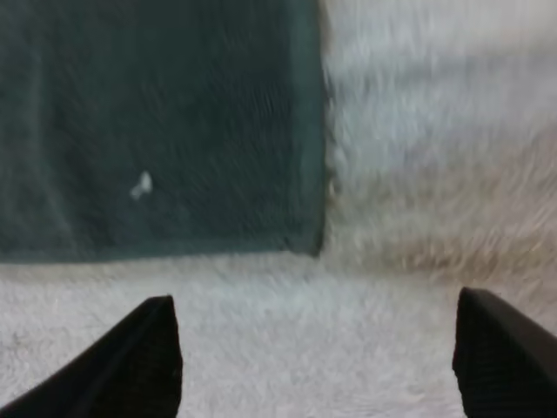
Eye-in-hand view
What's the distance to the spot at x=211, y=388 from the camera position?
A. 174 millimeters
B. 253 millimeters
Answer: B.
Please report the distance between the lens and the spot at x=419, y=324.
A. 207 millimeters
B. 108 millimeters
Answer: A.
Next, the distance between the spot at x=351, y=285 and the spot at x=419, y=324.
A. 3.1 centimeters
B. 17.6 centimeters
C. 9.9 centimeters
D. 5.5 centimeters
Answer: A.
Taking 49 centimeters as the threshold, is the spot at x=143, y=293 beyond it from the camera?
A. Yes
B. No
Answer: B.
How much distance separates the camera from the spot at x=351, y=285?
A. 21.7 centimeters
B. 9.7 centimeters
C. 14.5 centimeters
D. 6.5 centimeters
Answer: A.
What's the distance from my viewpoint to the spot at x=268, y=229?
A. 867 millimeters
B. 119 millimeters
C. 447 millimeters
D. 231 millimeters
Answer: D.
